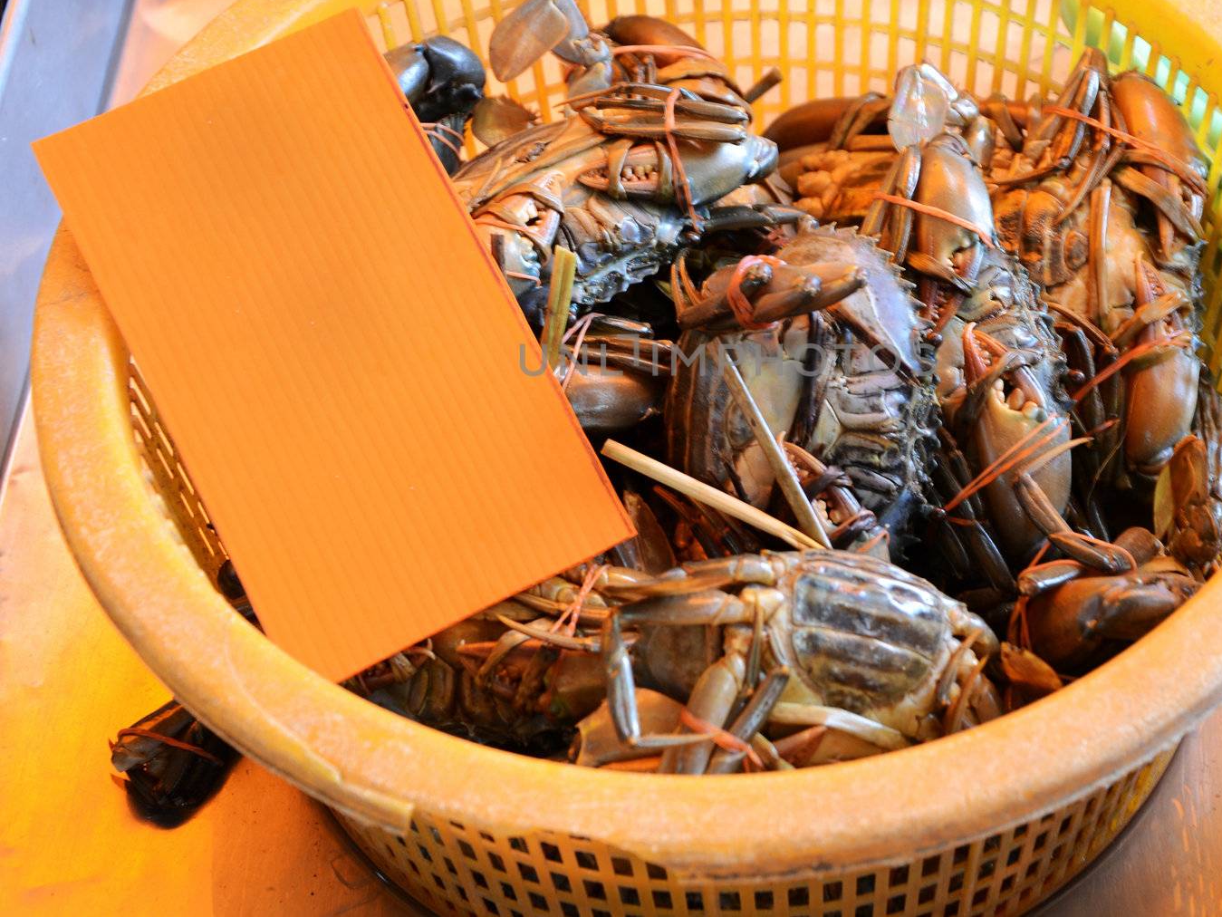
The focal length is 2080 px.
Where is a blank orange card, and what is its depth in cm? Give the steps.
Position in the image: (331, 349)
Endpoints: (186, 82), (476, 610)
Size in pixels = √((476 - 186)² + (610 - 82)²) = 602 px
Physical size ≈ 18.4 cm
Depth = focal length · physical size / size in pixels = 2080 · 18.4 / 602 = 63.6 cm
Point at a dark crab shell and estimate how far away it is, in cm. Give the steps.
Position in the image: (819, 390)
Endpoints: (668, 450), (927, 346)
Size in pixels = √((927 - 668)² + (450 - 346)²) = 279 px
Physical size ≈ 9.2 cm
Depth = focal length · physical size / size in pixels = 2080 · 9.2 / 279 = 68.6 cm
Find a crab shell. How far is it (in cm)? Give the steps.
Position in the image: (844, 641)
Endpoints: (641, 639), (995, 641)
Size in pixels = √((995 - 641)² + (641 - 639)²) = 354 px
Physical size ≈ 10.6 cm
Depth = focal length · physical size / size in pixels = 2080 · 10.6 / 354 = 62.3 cm
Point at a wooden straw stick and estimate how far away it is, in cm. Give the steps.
Position in the image: (707, 495)
Endpoints: (605, 446), (819, 547)
Size in pixels = √((819 - 605)² + (547 - 446)²) = 237 px
Physical size ≈ 7.5 cm
Depth = focal length · physical size / size in pixels = 2080 · 7.5 / 237 = 65.8 cm
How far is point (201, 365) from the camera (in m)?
0.630
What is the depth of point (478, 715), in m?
0.676
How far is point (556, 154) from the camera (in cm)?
73.0
